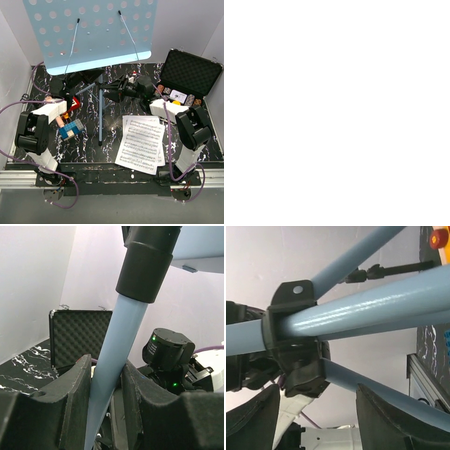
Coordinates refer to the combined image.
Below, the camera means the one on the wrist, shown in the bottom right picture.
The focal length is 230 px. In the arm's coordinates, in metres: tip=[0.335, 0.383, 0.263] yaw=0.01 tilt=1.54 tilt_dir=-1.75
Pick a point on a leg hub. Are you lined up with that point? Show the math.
Leg hub: pixel (294, 353)
Where the gripper would land if lowered vertically: (347, 386)
Gap right in the picture: about -0.038 m
Gap up in the picture: about 0.009 m
Picture right, in the arm's axes = (cos(yaw), sin(yaw)) = (cos(0.01), sin(0.01)) = (1.000, 0.010)
Picture up, in the arm's axes = (-sin(yaw), cos(yaw)) = (-0.010, 1.000)
Move = gap right * picture right + gap up * picture up = -0.038 * (1.000, 0.010) + 0.009 * (-0.010, 1.000) = (-0.038, 0.009) m
Target = tip + move = (0.335, 0.383) + (-0.038, 0.009) = (0.297, 0.392) m
Length of the move = sqrt((-0.038)^2 + 0.009^2) = 0.039 m
Lined up (within 0.02 m)? 0.039 >= 0.02, so no
